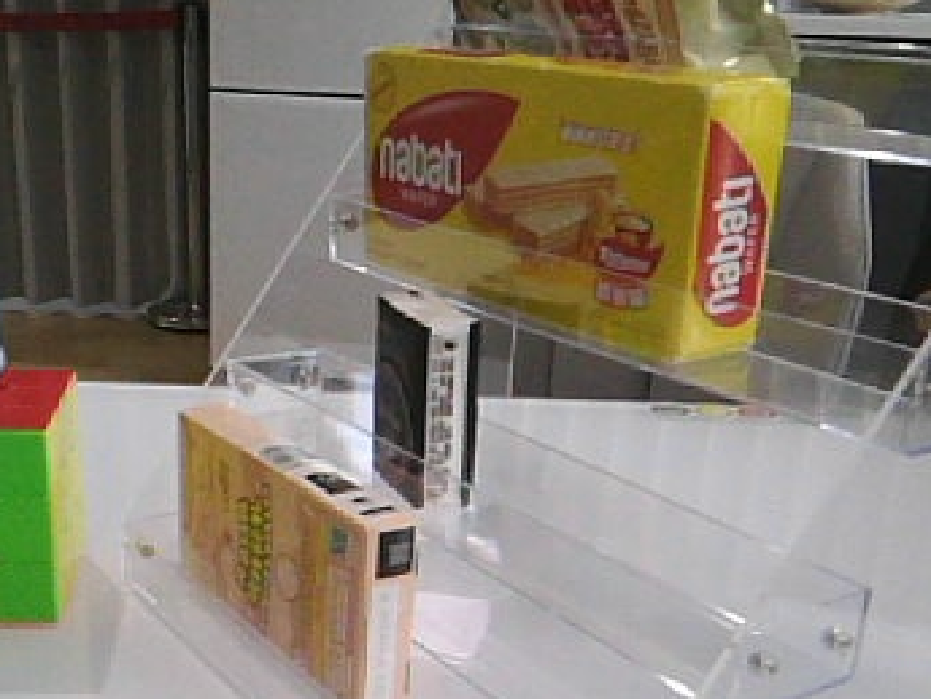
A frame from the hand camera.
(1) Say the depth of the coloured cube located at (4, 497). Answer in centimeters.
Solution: About 55.8 centimeters
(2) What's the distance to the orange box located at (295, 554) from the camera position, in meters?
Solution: About 0.518 meters
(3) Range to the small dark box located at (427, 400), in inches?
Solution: About 19.7 inches
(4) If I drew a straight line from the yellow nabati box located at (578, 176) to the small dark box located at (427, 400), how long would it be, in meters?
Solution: About 0.095 meters
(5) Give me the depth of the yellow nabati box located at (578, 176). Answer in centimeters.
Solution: About 47.4 centimeters
